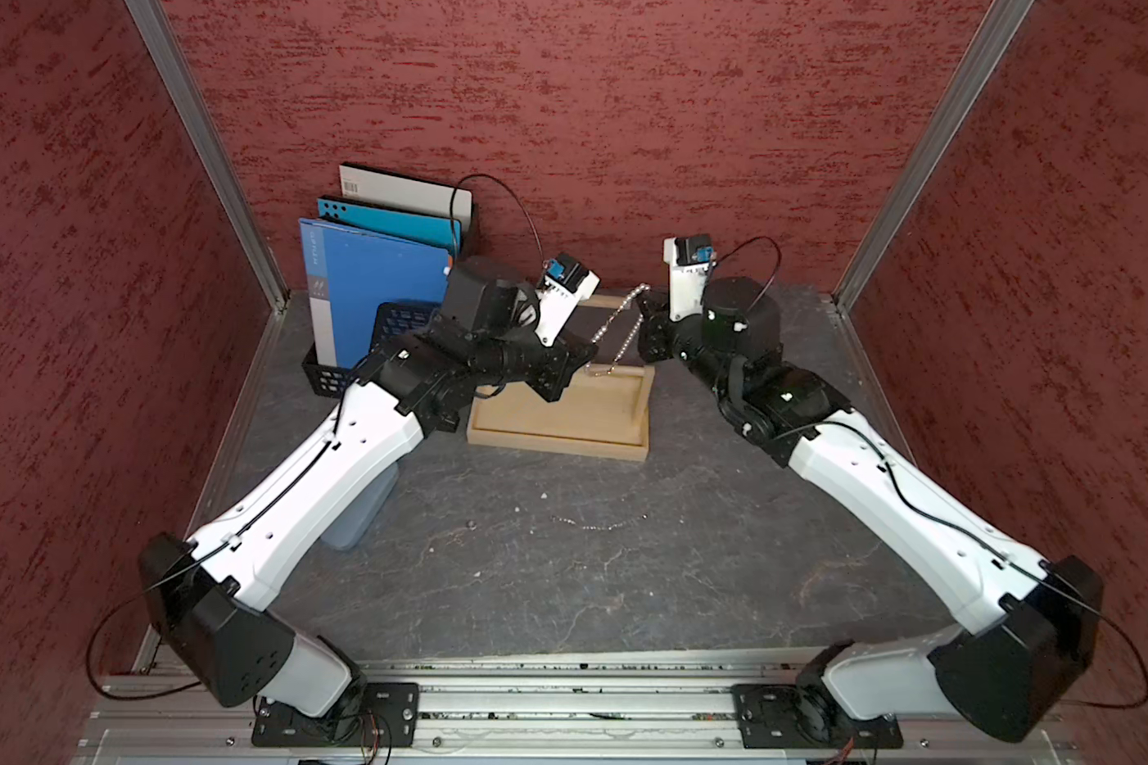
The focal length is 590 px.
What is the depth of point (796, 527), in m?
0.925
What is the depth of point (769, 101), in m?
0.944
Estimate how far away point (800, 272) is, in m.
1.229
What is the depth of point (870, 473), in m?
0.484
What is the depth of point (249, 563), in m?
0.414
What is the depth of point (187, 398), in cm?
95.1
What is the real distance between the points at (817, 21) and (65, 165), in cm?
100.7
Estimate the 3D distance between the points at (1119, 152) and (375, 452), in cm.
88.9
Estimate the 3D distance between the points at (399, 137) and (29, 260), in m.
0.533
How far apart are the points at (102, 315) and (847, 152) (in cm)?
116.3
